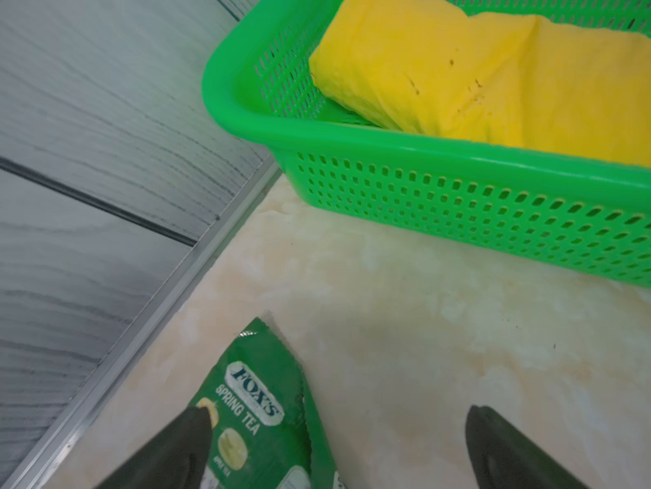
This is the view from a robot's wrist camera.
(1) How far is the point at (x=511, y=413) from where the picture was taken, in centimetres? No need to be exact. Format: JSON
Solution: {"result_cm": 14}
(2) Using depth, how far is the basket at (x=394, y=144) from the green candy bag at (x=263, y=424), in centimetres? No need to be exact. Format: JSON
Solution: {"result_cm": 14}
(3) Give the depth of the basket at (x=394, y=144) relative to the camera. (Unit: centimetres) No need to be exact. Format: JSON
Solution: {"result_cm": 12}
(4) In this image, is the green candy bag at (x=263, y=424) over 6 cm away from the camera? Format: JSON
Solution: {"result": true}
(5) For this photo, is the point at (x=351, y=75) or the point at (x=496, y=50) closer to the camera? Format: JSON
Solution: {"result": "point at (x=496, y=50)"}
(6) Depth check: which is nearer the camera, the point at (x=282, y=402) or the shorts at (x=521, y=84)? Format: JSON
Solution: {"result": "point at (x=282, y=402)"}
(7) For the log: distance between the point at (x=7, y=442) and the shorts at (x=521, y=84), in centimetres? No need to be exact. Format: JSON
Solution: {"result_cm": 41}
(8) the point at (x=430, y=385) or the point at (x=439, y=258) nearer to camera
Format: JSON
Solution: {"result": "point at (x=430, y=385)"}
